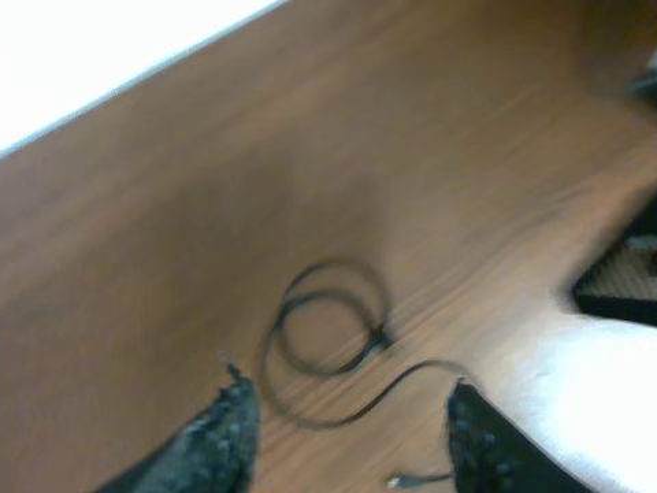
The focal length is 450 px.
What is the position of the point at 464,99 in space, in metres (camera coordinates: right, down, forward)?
(0.166, -0.179, 0.529)

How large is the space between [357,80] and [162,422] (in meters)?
0.424

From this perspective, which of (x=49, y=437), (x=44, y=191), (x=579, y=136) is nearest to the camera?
(x=49, y=437)

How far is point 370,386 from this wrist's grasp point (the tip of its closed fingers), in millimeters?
349

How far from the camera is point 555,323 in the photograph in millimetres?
447

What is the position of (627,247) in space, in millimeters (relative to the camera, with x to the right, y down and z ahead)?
(137, 0, 193)

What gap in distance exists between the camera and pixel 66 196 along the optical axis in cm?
48.3

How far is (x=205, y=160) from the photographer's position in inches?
19.59

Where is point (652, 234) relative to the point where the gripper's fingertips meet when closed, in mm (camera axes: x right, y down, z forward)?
(134, -39, 86)

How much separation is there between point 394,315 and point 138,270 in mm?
261

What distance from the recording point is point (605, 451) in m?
0.410

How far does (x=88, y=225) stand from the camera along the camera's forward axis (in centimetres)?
47.3

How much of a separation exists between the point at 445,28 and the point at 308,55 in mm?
183

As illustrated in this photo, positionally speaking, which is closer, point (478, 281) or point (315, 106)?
point (478, 281)

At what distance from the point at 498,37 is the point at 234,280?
451mm

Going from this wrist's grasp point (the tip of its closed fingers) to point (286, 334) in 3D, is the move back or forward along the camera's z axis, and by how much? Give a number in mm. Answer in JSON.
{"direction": "forward", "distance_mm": 346}

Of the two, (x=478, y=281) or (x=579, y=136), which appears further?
(x=579, y=136)

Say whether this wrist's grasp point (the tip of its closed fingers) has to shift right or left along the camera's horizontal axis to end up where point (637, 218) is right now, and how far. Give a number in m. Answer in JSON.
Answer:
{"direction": "right", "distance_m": 0.131}

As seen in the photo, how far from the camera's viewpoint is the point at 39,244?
0.466 metres

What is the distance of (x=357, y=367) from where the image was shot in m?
0.432

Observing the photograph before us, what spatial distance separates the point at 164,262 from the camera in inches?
18.19

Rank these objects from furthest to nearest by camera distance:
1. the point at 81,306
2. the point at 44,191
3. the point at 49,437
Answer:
the point at 44,191 → the point at 81,306 → the point at 49,437

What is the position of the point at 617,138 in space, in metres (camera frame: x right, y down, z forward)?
(0.355, -0.132, 0.517)

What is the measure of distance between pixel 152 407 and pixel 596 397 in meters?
0.430

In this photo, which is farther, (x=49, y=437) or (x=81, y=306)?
(x=81, y=306)

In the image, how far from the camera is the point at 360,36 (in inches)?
21.85

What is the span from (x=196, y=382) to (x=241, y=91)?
32.5cm
